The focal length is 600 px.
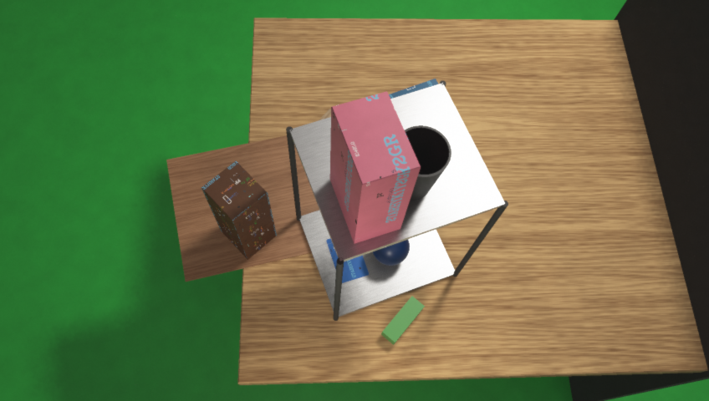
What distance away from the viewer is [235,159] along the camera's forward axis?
114.9cm

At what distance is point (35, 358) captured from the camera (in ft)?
5.163

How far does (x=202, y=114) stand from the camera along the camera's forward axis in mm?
1890

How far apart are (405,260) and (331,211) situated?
347 millimetres

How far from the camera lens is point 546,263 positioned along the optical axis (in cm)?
109.4

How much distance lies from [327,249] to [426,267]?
0.182 meters

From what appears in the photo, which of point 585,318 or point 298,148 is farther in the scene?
point 585,318

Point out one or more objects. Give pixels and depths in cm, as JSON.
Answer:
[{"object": "box", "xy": [241, 209], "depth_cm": 90.3}, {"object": "block", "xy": [402, 320], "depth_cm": 101.7}]

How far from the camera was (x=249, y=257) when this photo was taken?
106.7cm

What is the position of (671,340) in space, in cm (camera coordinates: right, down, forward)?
(55.7, 24.6, 104.8)

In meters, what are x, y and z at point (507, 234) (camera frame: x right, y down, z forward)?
(0.284, 0.063, 1.114)

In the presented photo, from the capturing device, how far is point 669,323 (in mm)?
1060

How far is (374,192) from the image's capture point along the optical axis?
24.23 inches

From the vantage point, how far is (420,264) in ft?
3.519

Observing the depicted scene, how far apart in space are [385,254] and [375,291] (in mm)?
76

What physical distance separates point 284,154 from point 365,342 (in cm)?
39.1

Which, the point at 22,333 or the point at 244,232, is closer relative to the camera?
the point at 244,232

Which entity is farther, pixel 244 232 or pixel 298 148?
pixel 244 232
